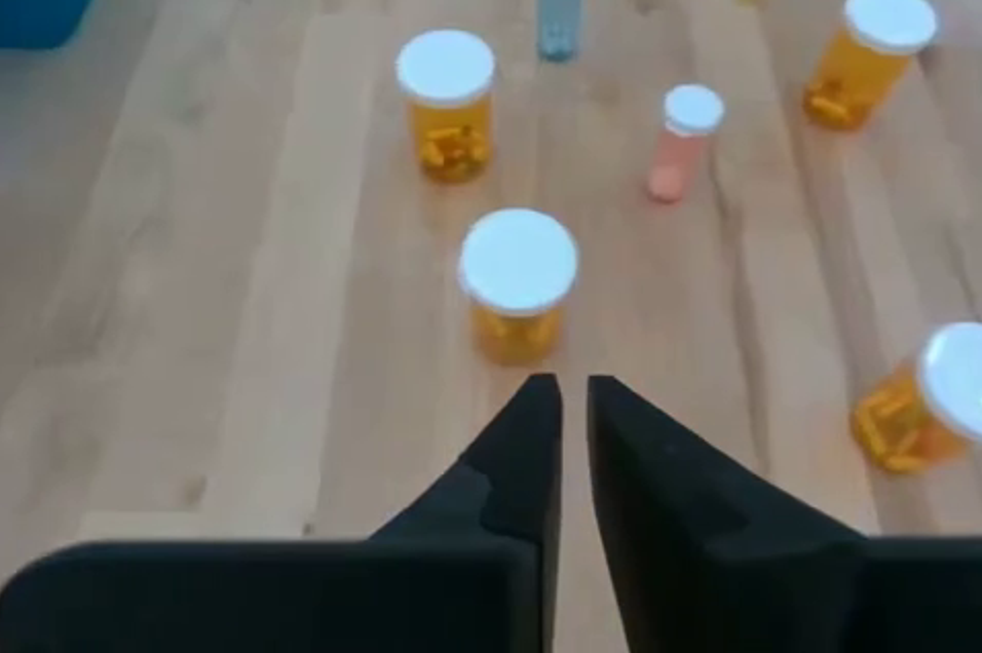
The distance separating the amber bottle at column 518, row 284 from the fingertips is 0.142 meters.
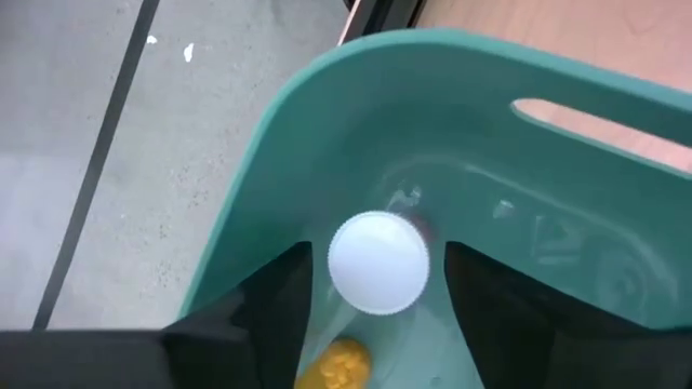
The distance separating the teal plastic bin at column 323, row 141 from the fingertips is 0.041 meters.
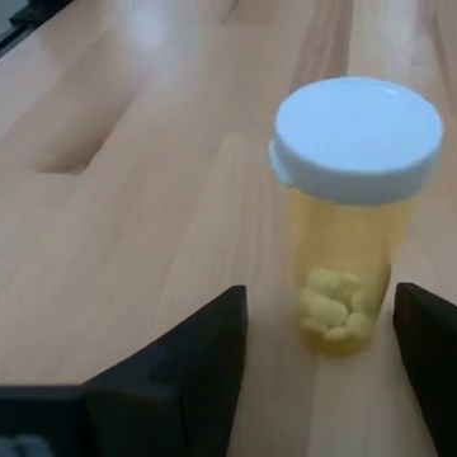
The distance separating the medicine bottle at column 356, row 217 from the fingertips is 0.052 meters.
